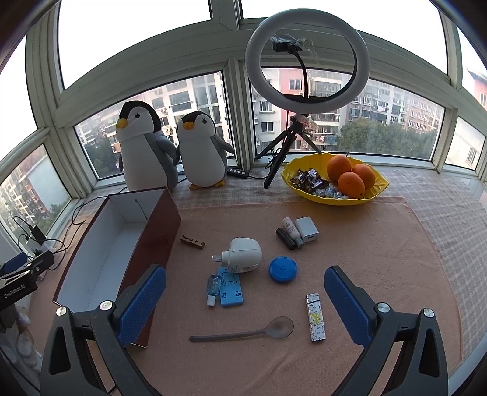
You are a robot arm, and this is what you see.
**For a person standing where the camera is and facing the same way, which hand, left or right, is nearer to the yellow bowl at column 377, row 186?**
right

**Which horizontal direction in the image must a gripper holding the wooden clothespin go to deliver it to the patterned lighter, left or right?**
right

**Under the convention that brightness falls off with distance from the lens in a depth image, which object shows up more dimly, the patterned lighter or the wooden clothespin?**
the wooden clothespin

**If you stood in front of the camera, facing it, which way, left or right, would you turn your head to look straight at the yellow bowl at column 377, row 186?**
left

**If you cut the photo vertically between the wooden clothespin and the patterned lighter, would the patterned lighter be on the left-hand piece?**
no

